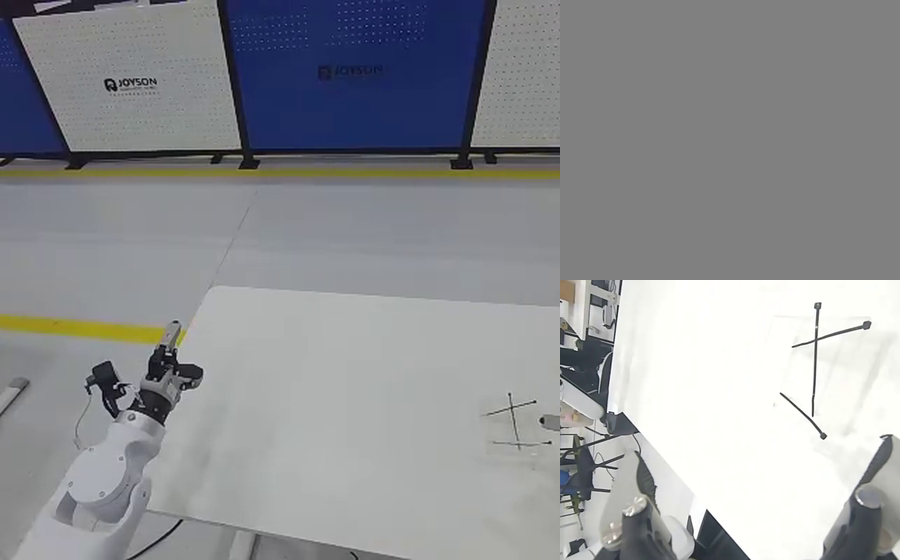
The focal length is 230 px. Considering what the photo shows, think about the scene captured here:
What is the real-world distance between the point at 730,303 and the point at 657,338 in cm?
23.5

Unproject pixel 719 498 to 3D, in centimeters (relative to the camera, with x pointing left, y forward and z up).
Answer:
(1.2, 31.7, -12.0)

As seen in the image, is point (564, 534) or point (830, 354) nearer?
point (830, 354)

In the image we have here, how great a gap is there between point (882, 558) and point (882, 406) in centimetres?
14.0

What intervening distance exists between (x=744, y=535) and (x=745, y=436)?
134mm

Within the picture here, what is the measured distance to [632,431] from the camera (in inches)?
78.91

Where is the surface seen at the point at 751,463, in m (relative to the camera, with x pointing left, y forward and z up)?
(-0.033, 0.274, -0.058)

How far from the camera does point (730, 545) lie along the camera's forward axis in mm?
774

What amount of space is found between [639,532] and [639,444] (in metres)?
2.507

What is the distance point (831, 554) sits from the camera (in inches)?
2.33

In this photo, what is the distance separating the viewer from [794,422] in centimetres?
23.2

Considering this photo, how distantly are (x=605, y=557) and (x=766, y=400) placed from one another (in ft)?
0.726

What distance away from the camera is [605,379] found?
199.7 centimetres

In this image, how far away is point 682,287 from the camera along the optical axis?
16.88 inches

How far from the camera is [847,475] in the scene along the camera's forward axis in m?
0.186

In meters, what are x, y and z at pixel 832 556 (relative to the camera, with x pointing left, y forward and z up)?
(-0.032, 0.058, -0.042)

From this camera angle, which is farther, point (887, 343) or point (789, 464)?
point (789, 464)

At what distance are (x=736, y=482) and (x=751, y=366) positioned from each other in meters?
0.159

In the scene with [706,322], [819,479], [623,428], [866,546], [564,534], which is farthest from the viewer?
[564,534]

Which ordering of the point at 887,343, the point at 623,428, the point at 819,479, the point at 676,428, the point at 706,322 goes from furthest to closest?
the point at 623,428, the point at 676,428, the point at 706,322, the point at 819,479, the point at 887,343

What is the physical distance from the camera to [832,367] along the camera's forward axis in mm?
205

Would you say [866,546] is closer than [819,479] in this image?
Yes

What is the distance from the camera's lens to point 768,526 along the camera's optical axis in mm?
246
